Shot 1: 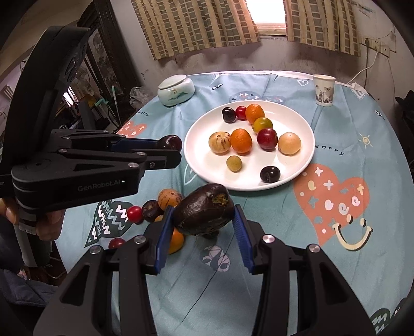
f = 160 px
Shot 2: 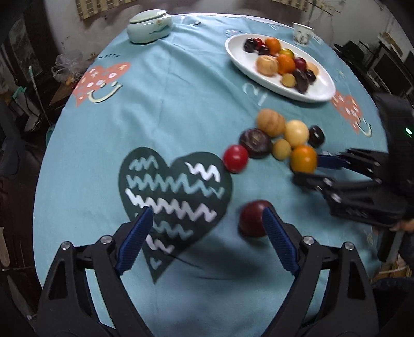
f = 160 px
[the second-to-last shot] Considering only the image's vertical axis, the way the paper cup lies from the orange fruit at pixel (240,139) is up.
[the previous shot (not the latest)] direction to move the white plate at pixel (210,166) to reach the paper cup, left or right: right
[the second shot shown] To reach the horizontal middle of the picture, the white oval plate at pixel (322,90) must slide left.
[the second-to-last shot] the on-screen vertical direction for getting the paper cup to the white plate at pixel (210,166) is down
